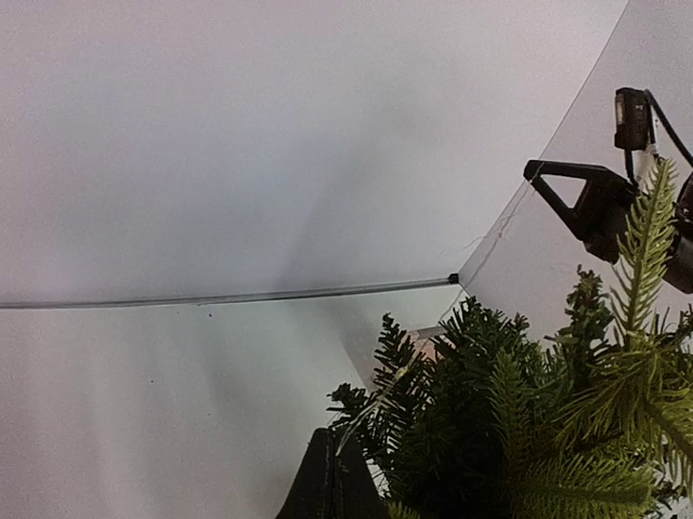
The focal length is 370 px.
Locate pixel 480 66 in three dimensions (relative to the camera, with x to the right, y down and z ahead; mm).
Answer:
(216, -282, 478)

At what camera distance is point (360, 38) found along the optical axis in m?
0.375

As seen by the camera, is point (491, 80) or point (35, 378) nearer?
point (35, 378)

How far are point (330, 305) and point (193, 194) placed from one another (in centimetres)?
31.5

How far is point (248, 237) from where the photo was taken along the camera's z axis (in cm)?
51.1

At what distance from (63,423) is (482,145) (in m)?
0.746

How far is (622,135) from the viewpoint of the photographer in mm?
238

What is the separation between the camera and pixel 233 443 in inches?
14.78

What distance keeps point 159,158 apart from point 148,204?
0.063 meters

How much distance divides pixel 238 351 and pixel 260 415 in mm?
99

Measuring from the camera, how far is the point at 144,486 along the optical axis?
29.0 centimetres

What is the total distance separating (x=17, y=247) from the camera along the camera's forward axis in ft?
1.088

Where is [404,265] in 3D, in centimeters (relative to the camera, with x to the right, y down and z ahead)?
(14.1, 2.5, 76.5)

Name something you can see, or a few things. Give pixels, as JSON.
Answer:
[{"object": "thin pale wire", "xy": [355, 422]}, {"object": "branches", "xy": [508, 433]}]

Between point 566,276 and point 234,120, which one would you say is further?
point 566,276

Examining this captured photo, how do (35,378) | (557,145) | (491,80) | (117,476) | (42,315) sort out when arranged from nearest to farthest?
(117,476) < (35,378) < (42,315) < (491,80) < (557,145)

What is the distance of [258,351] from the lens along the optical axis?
495mm

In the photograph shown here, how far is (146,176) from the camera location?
37.4cm
